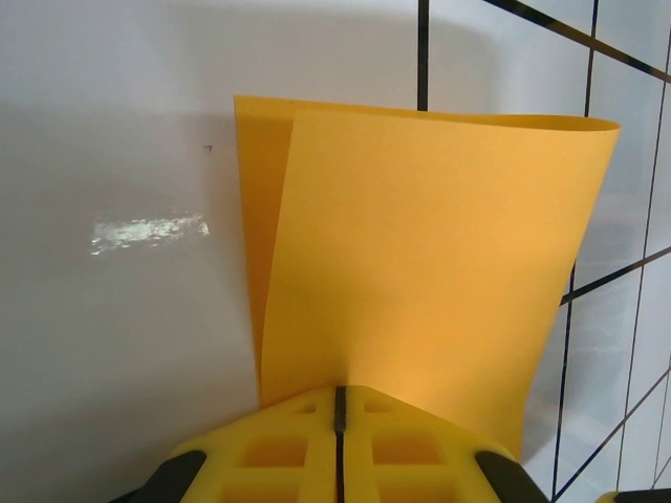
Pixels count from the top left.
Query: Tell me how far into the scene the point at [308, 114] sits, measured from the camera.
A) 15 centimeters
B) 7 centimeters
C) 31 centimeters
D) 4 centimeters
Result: B) 7 centimeters
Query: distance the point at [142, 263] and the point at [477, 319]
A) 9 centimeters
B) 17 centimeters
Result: A) 9 centimeters
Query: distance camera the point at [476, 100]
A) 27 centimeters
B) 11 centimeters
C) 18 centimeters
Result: B) 11 centimeters
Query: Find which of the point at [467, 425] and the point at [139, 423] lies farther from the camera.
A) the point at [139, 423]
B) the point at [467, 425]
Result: B) the point at [467, 425]
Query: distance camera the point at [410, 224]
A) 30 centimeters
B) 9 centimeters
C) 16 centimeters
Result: B) 9 centimeters
